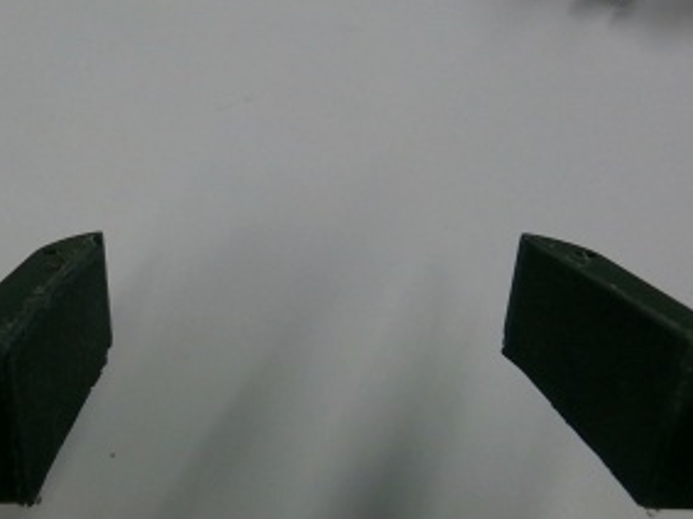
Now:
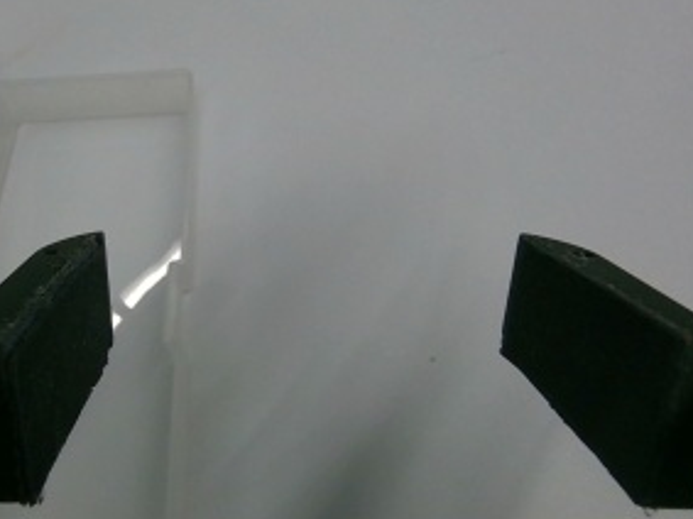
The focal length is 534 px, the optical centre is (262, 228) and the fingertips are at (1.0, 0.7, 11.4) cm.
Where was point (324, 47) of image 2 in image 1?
[54, 106]
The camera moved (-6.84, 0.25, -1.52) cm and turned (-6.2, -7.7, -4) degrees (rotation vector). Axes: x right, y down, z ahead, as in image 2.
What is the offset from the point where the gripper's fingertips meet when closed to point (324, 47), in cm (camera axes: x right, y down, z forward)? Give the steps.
Match in image 1: (54, 106)
Lens distortion: small
Corrected for the turn = (54, 106) rotated by (6.2, 7.7, 4) degrees = (139, 38)
Disparity in x = 139 - 324 = -185 px
Pixels from centre = 139 - 262 = -123 px
Depth = (focal length · move right - pixels from centre · move ahead) / disparity = (534 · (-6.84) - (-123) · (-1.52)) / (-185) = (-3652.56 - 186.96) / (-185) = -3839.52 / (-185) = 20.8 cm
Right of the camera = (x - centre x) · depth / focal length = (324 - 262) · 20.8 / 534 = 2.4 cm
Down from the camera = (y - centre y) · depth / focal length = (47 - 228) · 20.8 / 534 = -7.1 cm
From the fingertips = (right, down, depth) - fingertips = (2.4, -7.1, 20.8) - (1.0, 0.7, 11.4) = (1.4, -7.8, 9.4) cm
Between the fingers? no
